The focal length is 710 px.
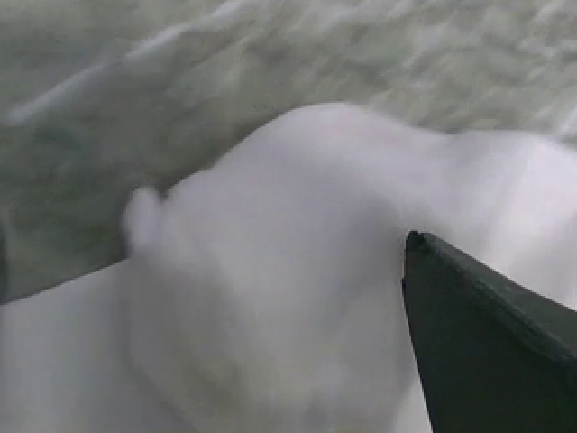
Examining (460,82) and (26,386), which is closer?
(26,386)

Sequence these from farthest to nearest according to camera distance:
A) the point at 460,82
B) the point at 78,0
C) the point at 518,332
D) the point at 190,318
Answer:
the point at 460,82 → the point at 190,318 → the point at 78,0 → the point at 518,332

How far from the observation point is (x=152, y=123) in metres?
0.16

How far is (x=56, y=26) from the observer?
146mm

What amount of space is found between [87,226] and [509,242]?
11.1cm

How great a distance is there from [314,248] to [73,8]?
80 mm

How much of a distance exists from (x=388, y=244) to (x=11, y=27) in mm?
103

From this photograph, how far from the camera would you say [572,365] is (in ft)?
0.28

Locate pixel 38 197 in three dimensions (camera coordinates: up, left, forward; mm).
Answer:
(4, 55, 152)

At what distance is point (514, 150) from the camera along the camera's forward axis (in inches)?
7.81

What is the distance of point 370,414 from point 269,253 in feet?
0.17

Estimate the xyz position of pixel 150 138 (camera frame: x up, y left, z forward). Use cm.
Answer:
(1.8, 3.2, 16.0)

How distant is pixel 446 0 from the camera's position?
0.612 ft

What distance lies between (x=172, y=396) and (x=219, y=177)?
55mm

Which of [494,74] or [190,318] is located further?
[494,74]

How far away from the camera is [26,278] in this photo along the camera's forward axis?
0.15m

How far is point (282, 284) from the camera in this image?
0.17 meters

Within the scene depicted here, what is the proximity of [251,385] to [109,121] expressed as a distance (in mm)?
73

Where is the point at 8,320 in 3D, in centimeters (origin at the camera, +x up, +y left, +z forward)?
(-2.3, 6.3, 15.5)

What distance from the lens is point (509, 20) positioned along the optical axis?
0.20 meters

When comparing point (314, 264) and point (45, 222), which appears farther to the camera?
point (314, 264)

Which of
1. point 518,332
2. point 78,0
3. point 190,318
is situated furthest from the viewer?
point 190,318

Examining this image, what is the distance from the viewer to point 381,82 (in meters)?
0.18
